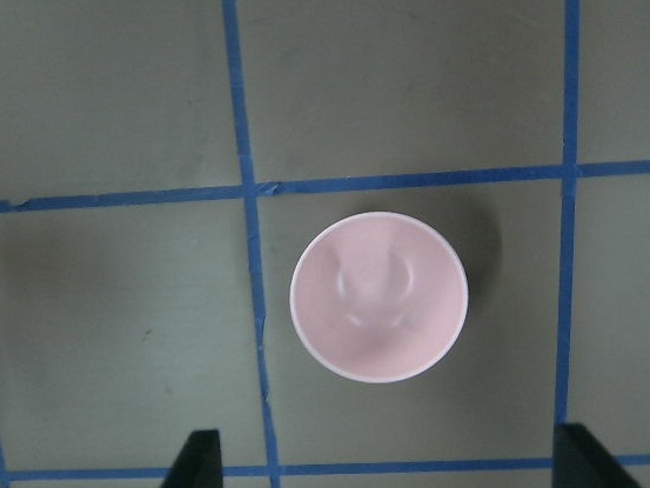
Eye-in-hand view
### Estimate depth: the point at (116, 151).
413 mm

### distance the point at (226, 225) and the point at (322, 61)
140 mm

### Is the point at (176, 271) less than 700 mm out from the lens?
yes

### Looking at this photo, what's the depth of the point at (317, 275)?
401 mm

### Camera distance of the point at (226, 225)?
419 mm

